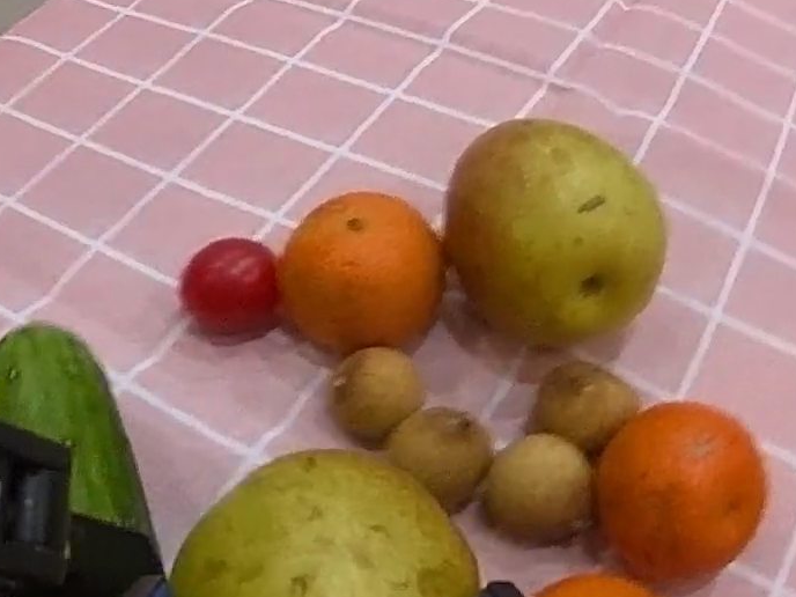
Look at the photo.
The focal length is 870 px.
Printed on a clear overhead transparency and flipped over, which side of the cherry tomato at [226, 286] would the cucumber show up on, left or right? Right.
If the cucumber were dragged vertically to the bottom of the photo, would the bottom-left quarter contain it? Yes.
